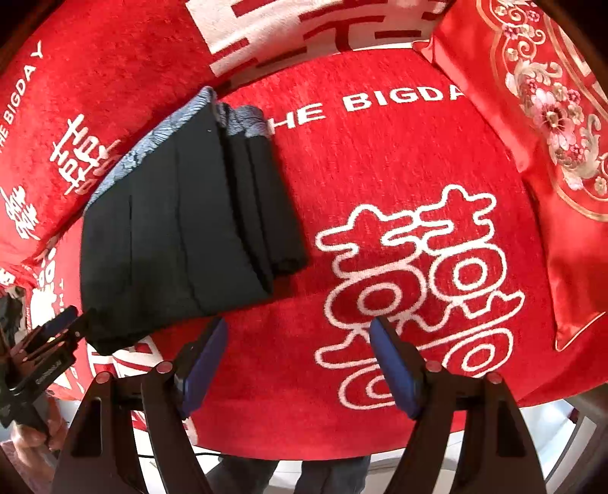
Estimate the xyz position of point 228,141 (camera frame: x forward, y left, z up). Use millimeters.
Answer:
(163, 55, 93)

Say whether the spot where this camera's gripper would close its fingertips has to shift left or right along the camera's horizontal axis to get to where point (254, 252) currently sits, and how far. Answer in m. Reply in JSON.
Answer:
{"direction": "left", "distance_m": 0.028}

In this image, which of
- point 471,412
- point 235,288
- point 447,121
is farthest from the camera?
point 447,121

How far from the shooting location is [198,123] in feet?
0.511

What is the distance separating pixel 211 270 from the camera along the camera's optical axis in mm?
136

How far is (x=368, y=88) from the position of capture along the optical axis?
19.8 cm

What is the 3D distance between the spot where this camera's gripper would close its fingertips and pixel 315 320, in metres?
0.056

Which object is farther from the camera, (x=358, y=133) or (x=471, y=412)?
(x=358, y=133)

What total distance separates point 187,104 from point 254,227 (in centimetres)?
14.2

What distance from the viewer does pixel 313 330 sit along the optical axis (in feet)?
0.597

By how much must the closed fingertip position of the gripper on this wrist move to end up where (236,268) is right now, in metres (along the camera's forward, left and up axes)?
(0.003, 0.037, 0.031)

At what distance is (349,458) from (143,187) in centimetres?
32.8

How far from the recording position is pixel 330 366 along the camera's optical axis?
176mm

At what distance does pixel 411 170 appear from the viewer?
6.88 inches

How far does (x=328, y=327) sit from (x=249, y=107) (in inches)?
8.43

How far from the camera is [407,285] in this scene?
0.166 metres

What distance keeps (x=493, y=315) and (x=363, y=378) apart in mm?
125

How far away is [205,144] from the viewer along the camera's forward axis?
15.2 centimetres

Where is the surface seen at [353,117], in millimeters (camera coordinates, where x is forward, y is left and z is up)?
(197, -54, 140)

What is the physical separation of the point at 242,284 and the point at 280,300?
0.066m

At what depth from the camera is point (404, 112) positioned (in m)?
0.183

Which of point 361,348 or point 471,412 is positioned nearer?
point 471,412

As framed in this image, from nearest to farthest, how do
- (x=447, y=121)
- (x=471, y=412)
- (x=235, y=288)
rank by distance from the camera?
(x=471, y=412) → (x=235, y=288) → (x=447, y=121)

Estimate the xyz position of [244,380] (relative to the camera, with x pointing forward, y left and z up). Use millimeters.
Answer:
(196, 51, -113)

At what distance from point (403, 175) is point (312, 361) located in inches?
6.83

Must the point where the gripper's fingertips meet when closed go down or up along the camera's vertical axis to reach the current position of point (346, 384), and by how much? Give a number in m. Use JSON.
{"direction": "down", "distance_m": 0.067}
